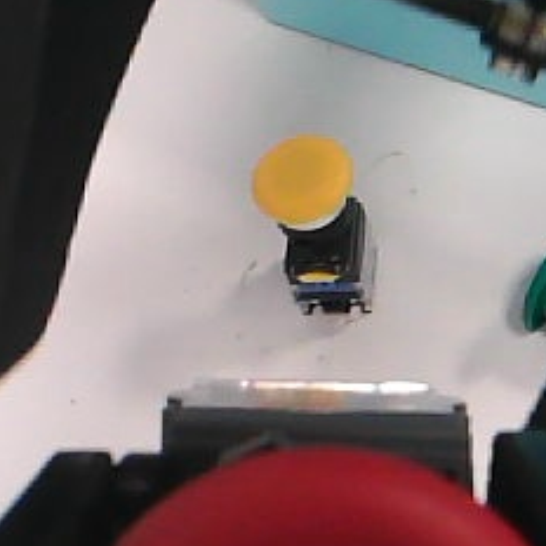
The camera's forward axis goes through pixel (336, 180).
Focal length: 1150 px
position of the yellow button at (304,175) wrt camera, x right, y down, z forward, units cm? (-1.1, -0.2, 41.0)
